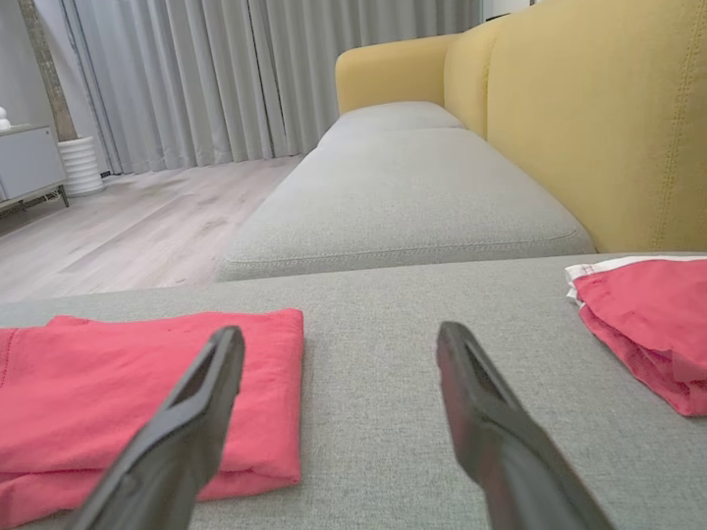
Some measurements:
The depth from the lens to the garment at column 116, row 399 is 0.255 m.
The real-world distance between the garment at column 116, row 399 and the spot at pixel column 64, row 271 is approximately 1.799 m.
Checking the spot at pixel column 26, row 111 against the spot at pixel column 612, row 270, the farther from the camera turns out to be the spot at pixel column 26, row 111.
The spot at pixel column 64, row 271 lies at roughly 1.775 m from the camera.
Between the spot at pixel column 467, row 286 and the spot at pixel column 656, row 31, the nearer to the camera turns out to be the spot at pixel column 467, row 286.
